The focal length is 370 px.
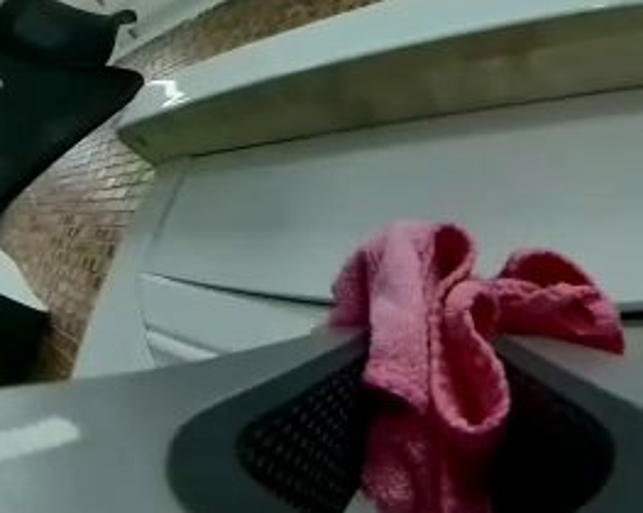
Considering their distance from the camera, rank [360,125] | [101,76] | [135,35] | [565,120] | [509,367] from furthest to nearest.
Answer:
[135,35], [101,76], [360,125], [565,120], [509,367]

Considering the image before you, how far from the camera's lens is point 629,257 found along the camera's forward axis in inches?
3.77

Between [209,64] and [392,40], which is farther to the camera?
[209,64]

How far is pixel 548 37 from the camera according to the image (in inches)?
4.00

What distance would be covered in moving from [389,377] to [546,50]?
0.418ft

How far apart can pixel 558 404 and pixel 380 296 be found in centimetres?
5.4

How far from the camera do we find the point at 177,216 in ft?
0.838

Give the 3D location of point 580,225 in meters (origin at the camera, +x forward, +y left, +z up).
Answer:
(0.109, -0.089, 0.006)

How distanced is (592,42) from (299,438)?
0.158 m

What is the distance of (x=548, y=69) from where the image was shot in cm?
11.4

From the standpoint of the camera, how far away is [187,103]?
0.217m

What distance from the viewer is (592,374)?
0.070 meters

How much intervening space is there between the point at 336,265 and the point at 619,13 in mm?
153

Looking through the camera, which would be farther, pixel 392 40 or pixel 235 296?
pixel 235 296

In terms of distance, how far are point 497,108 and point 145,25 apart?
3654 mm

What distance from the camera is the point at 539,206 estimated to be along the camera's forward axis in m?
0.120

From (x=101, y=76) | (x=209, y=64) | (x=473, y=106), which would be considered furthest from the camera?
(x=101, y=76)

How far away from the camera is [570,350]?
84 millimetres

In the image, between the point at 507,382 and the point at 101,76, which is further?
the point at 101,76

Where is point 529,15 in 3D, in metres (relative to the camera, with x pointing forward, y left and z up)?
(0.099, -0.072, 0.085)

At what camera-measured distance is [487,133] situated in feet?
0.467

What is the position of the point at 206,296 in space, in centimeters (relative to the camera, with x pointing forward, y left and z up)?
(20.6, 6.1, -2.2)

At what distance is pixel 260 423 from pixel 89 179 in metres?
2.232
